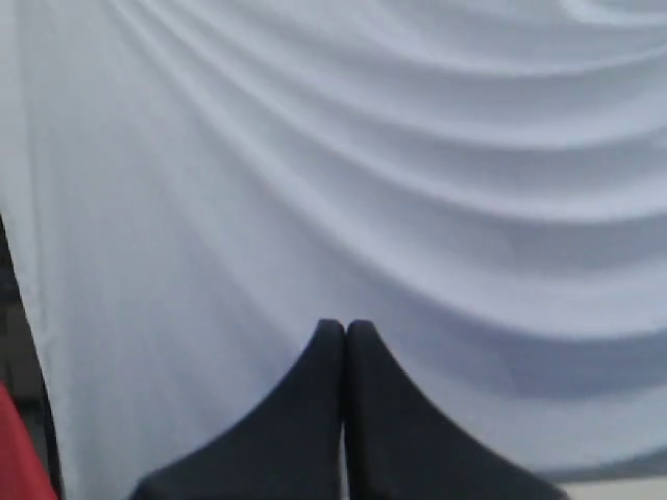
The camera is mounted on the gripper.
Question: I want to know how far the spot at <557, 271> is from the camera. (Unit: m)
Answer: 1.141 m.

Question: Which of the spot at <560, 392> or the spot at <423, 472> is the shorter distance from the camera?
Answer: The spot at <423, 472>.

Question: Quick check: how far is the spot at <603, 414> from the spot at <461, 436> in m?
Answer: 1.338 m.

